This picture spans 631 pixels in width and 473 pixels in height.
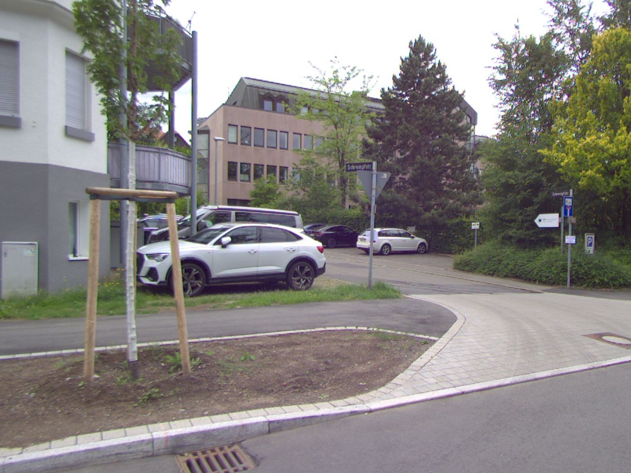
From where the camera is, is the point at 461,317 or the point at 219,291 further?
the point at 219,291

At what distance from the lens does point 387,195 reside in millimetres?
27845

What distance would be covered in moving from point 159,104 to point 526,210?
52.7 feet

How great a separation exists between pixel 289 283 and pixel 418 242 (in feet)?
59.0

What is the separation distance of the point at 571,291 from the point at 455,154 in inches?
725

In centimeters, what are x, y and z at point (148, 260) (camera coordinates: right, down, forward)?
(-334, 48, 1013)

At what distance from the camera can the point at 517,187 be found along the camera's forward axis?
56.1ft

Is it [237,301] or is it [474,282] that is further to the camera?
[474,282]

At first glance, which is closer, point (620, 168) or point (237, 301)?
point (237, 301)

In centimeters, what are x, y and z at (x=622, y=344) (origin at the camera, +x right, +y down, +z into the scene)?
(464, 157, 679)

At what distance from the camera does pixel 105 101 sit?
473 cm

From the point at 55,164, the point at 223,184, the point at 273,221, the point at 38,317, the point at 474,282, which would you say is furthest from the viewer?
the point at 223,184

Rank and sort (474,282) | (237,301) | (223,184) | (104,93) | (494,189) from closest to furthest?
(104,93)
(237,301)
(474,282)
(494,189)
(223,184)

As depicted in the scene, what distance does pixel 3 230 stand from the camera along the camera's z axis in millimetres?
9425

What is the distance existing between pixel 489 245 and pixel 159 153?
12480 mm

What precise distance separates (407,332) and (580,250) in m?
11.0

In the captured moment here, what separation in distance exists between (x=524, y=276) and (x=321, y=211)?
23615 millimetres

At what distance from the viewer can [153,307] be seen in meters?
8.50

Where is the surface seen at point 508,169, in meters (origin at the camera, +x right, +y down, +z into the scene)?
(7.31, -2.44, 17.64)

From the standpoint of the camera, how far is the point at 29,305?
27.8 ft

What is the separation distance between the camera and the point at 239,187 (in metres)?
50.6

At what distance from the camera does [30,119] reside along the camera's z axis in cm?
959

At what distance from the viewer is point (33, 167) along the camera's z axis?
9.53 meters
